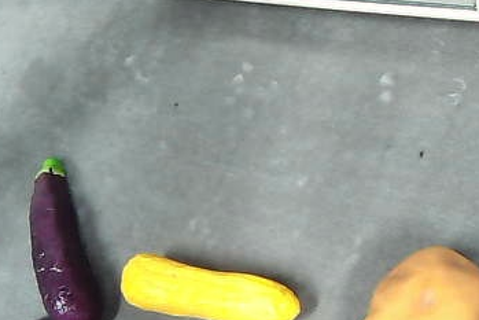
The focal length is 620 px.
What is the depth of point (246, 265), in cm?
44.6
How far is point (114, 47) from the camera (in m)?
0.582
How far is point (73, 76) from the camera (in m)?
0.588
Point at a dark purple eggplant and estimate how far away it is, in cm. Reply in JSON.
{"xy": [63, 271], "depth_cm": 45.7}
